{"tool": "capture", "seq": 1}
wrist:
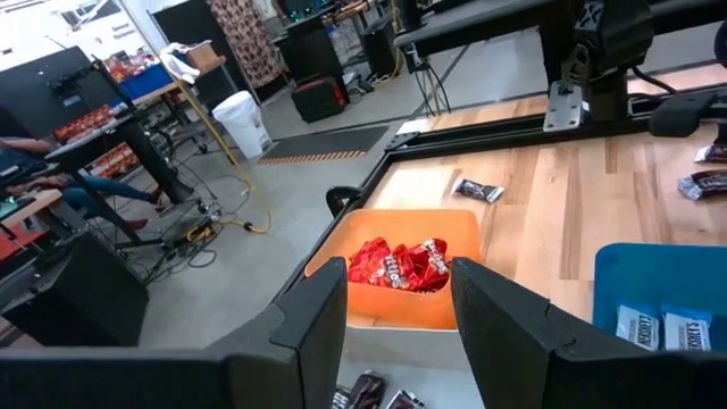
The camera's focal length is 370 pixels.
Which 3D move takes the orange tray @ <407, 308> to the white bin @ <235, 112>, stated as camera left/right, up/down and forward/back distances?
left: 140.4 cm, up: 108.9 cm, forward: 345.7 cm

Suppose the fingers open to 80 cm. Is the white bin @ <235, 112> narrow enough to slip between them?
yes

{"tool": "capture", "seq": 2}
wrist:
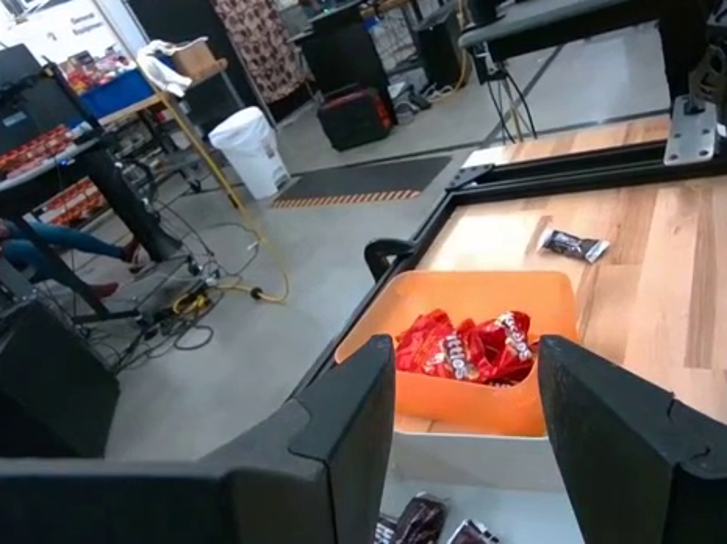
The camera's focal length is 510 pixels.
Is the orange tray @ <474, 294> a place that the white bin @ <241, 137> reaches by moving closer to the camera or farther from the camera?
closer

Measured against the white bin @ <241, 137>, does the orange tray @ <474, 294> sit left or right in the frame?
right

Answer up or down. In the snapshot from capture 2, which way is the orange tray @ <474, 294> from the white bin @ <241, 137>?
down

